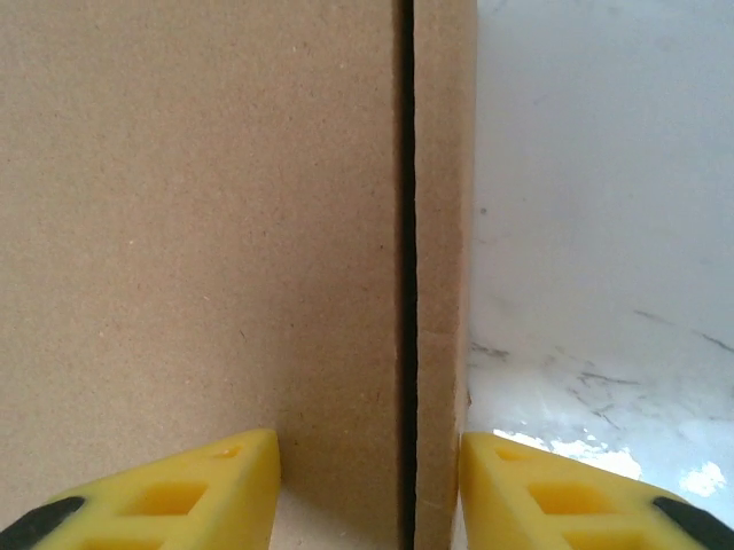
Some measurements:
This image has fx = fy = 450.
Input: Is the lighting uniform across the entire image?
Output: No, bright reflections appear on the pale surface at the lower right, while a soft shadow falls on the lower part of the cardboard.
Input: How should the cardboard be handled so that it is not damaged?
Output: Grip it gently, without crushing it.
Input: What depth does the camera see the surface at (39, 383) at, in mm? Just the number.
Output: 120
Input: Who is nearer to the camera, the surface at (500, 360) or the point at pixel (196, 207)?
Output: point at pixel (196, 207)
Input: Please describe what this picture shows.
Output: The picture shows a close view of brown cardboard with a narrow dark gap near its edge, beside a glossy, pale, marked surface, with two yellow gripper fingers at the bottom.
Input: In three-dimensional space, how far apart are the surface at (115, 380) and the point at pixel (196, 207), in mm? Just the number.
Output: 51
